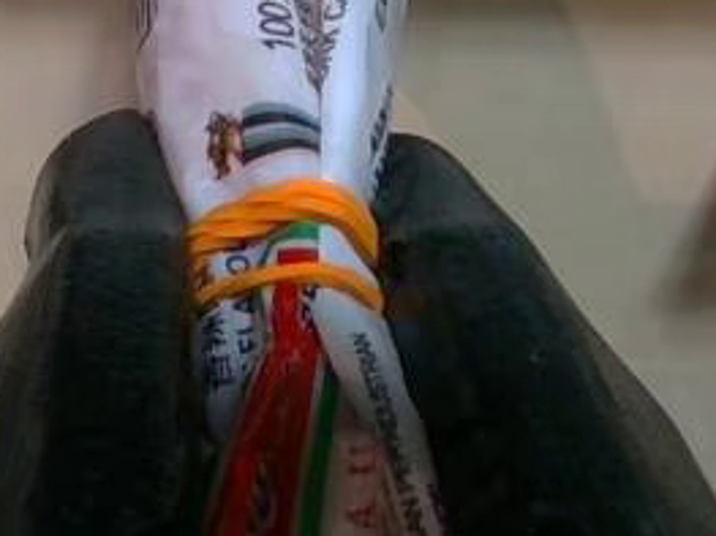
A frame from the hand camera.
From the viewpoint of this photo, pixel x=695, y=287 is 237 millimeters away.
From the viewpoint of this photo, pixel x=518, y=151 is 201 millimeters away.
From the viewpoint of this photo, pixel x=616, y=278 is 230 millimeters away.
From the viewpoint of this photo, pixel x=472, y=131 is 196 millimeters away.
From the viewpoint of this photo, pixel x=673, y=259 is 229 millimeters away.
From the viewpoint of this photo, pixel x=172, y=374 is 64 millimeters away.
